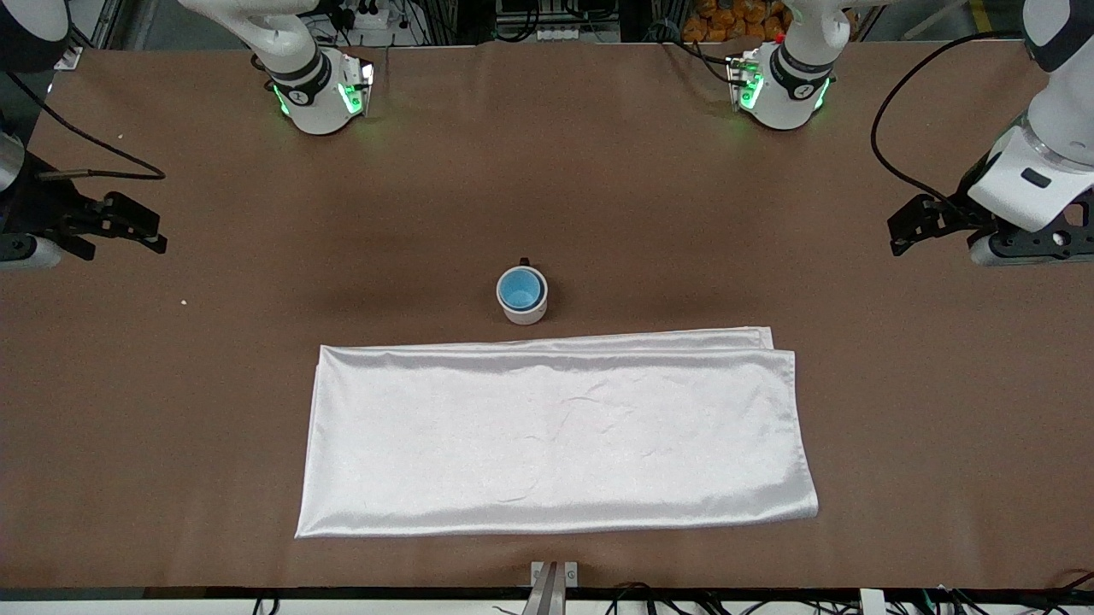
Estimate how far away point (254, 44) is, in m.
1.04
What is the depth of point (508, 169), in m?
1.23
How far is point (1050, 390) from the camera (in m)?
1.05
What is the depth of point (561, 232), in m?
1.18
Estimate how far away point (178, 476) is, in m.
1.03
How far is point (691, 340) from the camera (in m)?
1.08
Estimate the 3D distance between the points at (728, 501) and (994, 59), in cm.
123.1
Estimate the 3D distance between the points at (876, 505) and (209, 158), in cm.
153.1
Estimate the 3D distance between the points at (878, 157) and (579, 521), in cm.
100.2
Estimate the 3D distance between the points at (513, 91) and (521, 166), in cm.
20.5
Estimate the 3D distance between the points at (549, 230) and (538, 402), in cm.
36.6
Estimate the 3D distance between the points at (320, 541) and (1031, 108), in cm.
110.4
